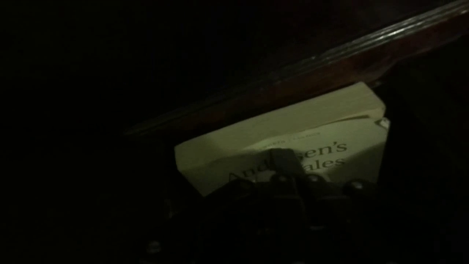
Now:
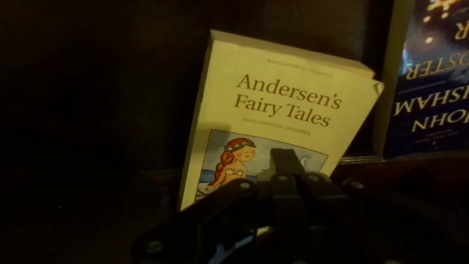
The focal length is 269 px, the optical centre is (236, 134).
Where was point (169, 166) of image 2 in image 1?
[156, 111]
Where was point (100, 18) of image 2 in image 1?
out of view
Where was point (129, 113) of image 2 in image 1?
[8, 26]
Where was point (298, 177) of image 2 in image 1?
on the gripper
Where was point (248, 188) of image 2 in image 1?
on the gripper
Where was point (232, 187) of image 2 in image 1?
on the gripper
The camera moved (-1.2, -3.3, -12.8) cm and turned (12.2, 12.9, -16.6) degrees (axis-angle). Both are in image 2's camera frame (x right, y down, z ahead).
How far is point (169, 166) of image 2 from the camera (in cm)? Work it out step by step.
Same point in image 1: (156, 111)
Lens distortion: small
Without the rotation = (156, 111) rotated by (-12.2, -12.9, 16.6) degrees = (88, 135)
Shift in x = 88 - 169 = -81 px
Pixels from centre = 88 - 236 = -148 px
Depth = (focal length * move right - pixels from centre * move ahead) / shift = (269 * (-1.2) - (-148) * (-12.8)) / (-81) = (-322.8 - 1894.4) / (-81) = -2217.2 / (-81) = 27.4 cm
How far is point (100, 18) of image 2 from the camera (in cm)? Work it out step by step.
Same point in image 1: out of view, so can't triangulate
Depth: about 17.3 cm
